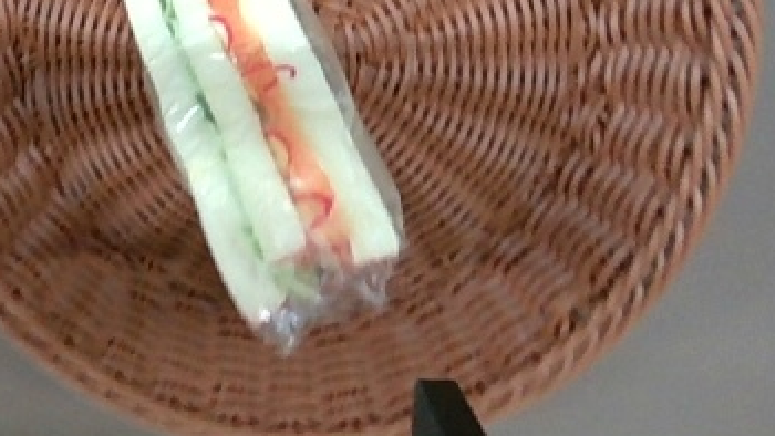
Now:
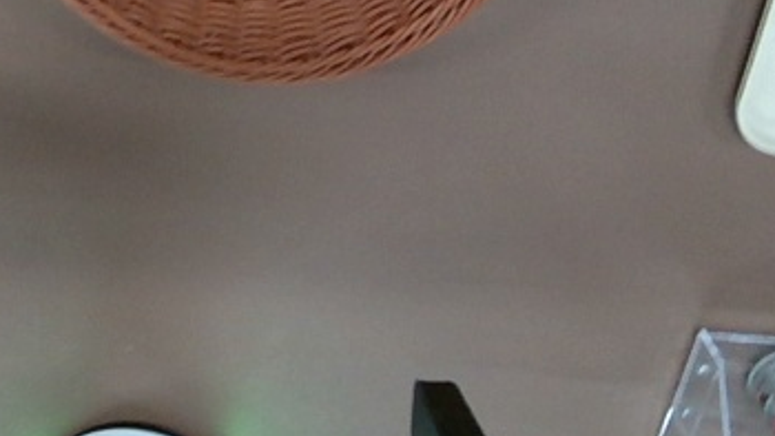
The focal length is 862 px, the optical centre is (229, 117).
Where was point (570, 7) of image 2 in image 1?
[701, 334]
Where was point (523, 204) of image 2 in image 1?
out of view
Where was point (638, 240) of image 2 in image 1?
out of view
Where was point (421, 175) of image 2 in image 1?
out of view
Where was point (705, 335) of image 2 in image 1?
out of view
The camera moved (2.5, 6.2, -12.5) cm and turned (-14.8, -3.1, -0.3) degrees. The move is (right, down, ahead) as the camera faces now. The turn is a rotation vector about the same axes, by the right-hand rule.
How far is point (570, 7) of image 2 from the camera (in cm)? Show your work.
In image 1: (701, 334)
Lens distortion: small
With the camera's turn undone = (701, 334) rotated by (14.8, 3.1, 0.3) degrees = (747, 113)
Parallax in x = 747 − 570 = 177 px
Pixels from centre = 747 − 229 = 518 px
Depth = (focal length × move right − pixels from centre × move ahead) ÷ parallax = (862 × 2.5 − 518 × (-12.5)) ÷ 177 = (2155 − (-6475)) ÷ 177 = 8630 ÷ 177 = 48.8 cm
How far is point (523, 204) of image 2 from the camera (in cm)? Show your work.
In image 1: out of view, so can't triangulate
Estimated depth ≈ 55.1 cm
